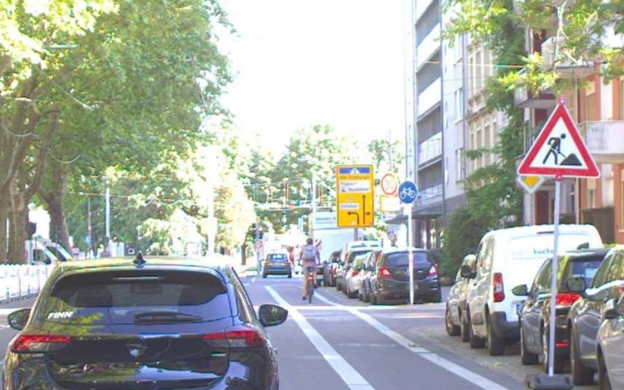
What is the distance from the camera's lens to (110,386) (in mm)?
14446

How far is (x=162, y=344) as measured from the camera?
1436cm

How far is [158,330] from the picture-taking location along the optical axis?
47.5 ft

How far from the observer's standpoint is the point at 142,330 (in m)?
14.5

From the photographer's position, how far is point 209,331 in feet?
47.5

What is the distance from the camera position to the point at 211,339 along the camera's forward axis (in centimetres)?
1447
